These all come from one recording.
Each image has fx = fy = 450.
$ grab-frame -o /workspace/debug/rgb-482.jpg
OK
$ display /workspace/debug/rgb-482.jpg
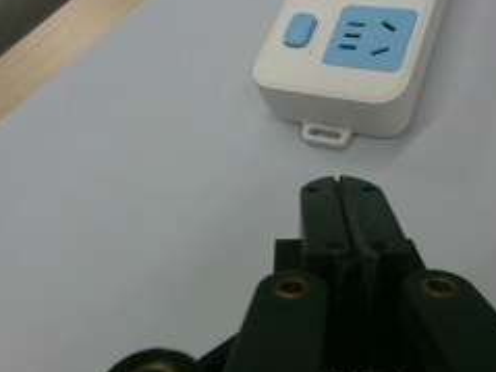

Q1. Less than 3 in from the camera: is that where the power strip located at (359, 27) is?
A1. No

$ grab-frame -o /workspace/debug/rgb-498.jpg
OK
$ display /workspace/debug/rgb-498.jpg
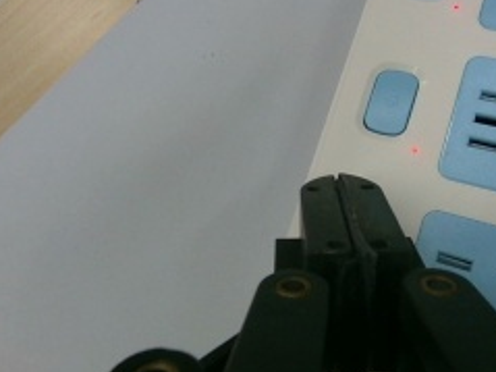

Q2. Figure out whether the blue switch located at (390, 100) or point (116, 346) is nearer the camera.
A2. The blue switch located at (390, 100) is nearer.

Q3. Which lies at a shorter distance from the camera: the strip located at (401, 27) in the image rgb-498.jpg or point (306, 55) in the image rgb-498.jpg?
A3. Going with the strip located at (401, 27) in the image rgb-498.jpg.

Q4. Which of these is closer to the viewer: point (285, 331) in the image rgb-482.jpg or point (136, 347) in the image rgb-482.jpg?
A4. Closer: point (285, 331) in the image rgb-482.jpg

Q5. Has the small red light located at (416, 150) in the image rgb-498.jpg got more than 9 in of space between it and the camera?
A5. No

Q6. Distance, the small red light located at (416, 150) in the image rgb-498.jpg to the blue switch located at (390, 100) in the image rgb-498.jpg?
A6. It comes to 0.6 in.

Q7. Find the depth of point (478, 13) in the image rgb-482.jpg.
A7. Estimated at 8.2 in.

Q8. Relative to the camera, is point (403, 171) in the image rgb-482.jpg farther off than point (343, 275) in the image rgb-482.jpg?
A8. Yes

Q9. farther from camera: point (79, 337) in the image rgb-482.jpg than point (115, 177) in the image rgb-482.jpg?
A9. No

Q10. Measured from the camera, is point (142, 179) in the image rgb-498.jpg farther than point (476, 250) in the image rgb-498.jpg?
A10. Yes

